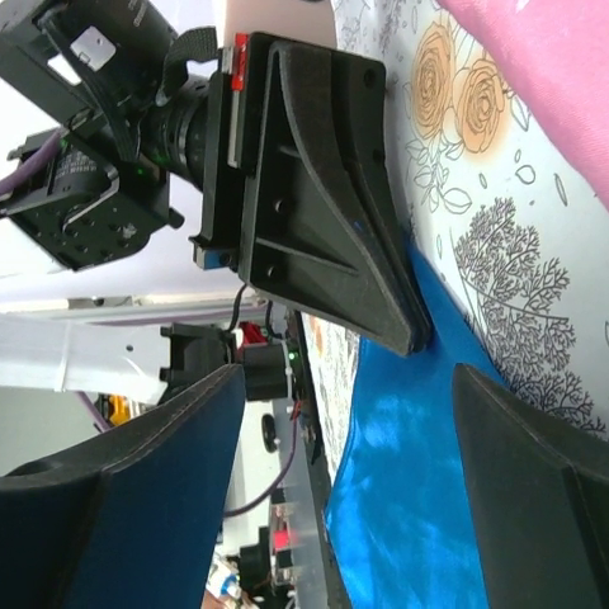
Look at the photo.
Which way is the blue cloth at pixel (x=397, y=510), left or right of the gripper jaws? Reply in plain English.
Should be right.
